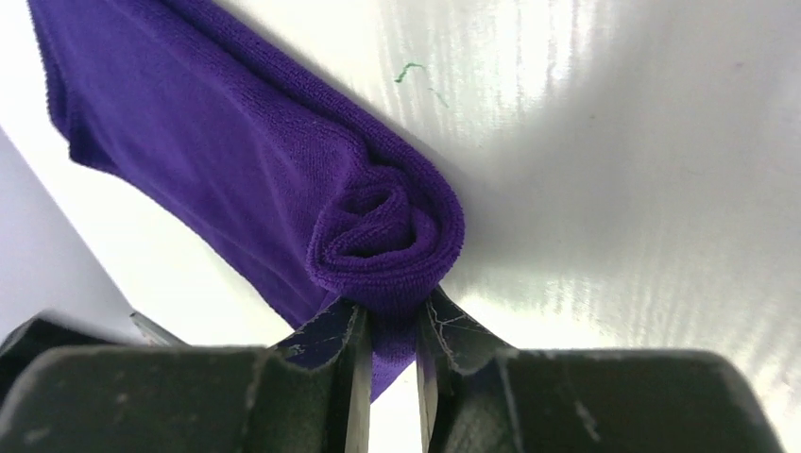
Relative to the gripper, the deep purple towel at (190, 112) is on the left.
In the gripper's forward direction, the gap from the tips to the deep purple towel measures 6.7 centimeters.
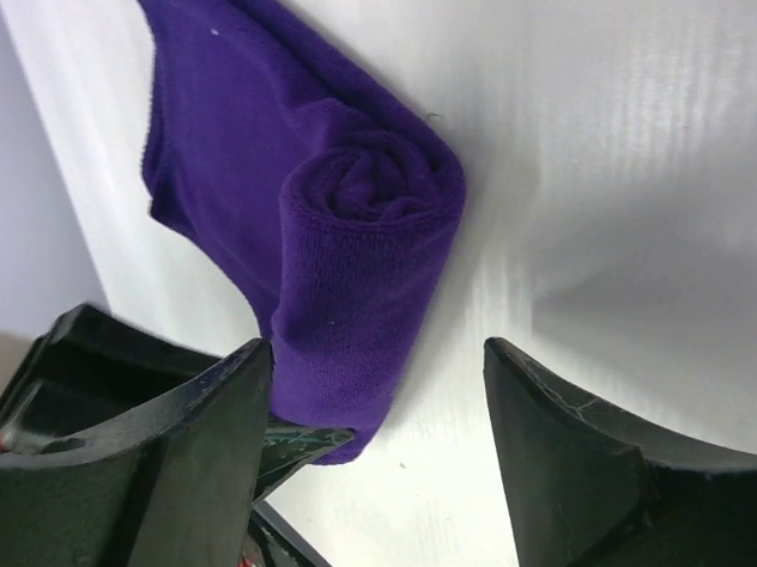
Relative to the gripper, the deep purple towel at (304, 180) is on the left.
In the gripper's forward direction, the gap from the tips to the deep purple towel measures 3.5 centimeters.
